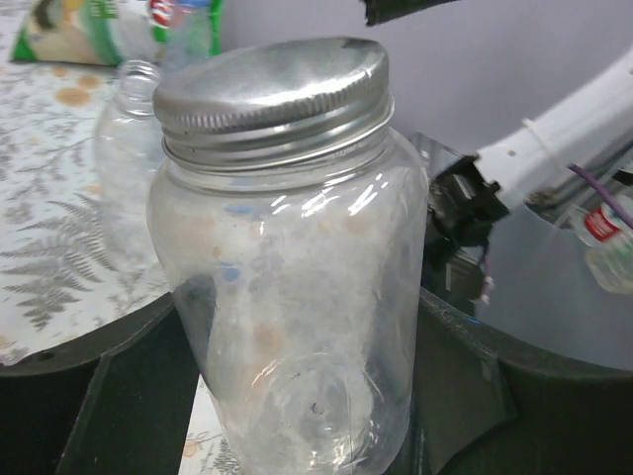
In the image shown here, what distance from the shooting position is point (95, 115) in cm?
49.5

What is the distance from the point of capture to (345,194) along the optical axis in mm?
73

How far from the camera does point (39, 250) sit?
0.367m

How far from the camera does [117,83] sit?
0.821ft

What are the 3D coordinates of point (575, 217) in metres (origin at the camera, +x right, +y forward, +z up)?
(0.505, 0.727, 0.045)

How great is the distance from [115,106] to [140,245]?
7.13 inches

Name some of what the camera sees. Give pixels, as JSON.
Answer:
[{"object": "wide-mouthed clear bottle", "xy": [298, 298]}]

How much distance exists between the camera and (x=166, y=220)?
7.9 cm

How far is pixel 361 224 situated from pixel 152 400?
0.221 ft

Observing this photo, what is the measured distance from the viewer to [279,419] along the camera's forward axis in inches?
3.99

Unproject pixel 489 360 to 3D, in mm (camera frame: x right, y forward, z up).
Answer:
(35, 75, -23)

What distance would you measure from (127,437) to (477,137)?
759 mm

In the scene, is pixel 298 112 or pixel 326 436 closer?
pixel 298 112

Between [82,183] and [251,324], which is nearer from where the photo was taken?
[251,324]

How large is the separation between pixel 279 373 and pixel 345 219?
0.141ft

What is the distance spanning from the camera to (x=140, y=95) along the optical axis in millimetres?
253

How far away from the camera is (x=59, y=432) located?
6.1 centimetres

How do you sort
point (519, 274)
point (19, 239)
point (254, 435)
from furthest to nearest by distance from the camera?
point (519, 274)
point (19, 239)
point (254, 435)
